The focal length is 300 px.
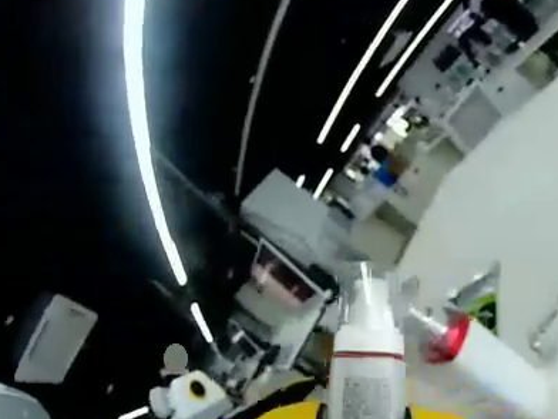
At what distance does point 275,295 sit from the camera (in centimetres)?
112.0

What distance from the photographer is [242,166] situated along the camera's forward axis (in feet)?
14.693

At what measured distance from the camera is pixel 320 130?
17.451ft

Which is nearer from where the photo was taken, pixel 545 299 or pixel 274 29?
pixel 545 299

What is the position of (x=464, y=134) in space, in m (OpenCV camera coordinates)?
(1.062, -0.500, 1.525)

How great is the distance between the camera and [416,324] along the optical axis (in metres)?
0.166

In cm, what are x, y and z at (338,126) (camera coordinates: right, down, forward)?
(98.2, -151.4, 522.3)

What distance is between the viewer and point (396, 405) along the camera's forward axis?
0.079 m

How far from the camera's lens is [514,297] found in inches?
10.62

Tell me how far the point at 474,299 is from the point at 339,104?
5.122 meters

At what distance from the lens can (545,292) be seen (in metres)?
0.220

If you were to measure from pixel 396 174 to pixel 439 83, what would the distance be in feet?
8.512

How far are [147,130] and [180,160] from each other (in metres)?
1.348

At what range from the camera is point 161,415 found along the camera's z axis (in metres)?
0.274

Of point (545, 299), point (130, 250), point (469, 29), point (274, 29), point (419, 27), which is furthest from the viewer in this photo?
point (419, 27)

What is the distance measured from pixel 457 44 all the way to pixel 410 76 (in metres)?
1.009

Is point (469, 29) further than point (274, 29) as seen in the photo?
Yes

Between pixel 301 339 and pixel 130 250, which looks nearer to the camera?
pixel 301 339

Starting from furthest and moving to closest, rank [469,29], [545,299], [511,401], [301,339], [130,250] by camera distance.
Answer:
[469,29]
[130,250]
[301,339]
[545,299]
[511,401]

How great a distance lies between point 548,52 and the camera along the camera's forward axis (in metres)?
1.766

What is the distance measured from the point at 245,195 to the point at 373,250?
8.065ft

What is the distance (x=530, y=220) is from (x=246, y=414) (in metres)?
0.478

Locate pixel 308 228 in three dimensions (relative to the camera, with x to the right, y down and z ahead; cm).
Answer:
(44.7, 29.5, 458.8)
